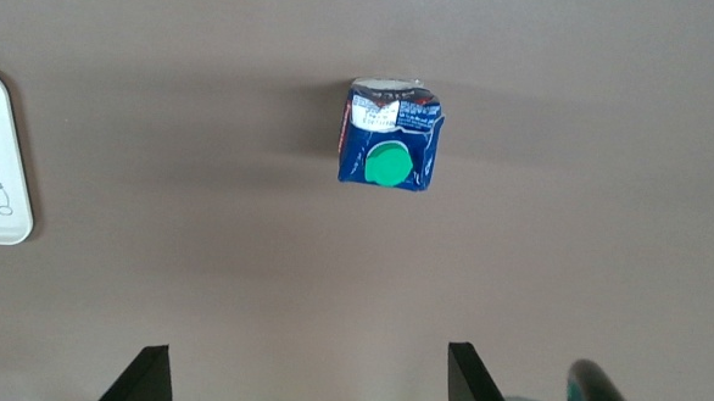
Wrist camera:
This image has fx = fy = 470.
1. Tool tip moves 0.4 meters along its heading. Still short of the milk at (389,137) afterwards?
no
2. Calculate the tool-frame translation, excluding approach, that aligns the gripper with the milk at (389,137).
0.048 meters right; 0.070 meters up
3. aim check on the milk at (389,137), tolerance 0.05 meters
no
